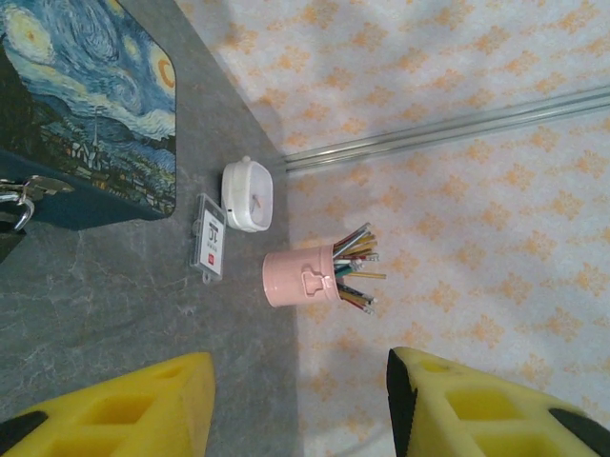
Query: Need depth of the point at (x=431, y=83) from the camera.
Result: 680 mm
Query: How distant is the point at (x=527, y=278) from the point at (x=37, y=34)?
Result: 754 mm
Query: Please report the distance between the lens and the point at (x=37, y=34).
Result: 170 mm
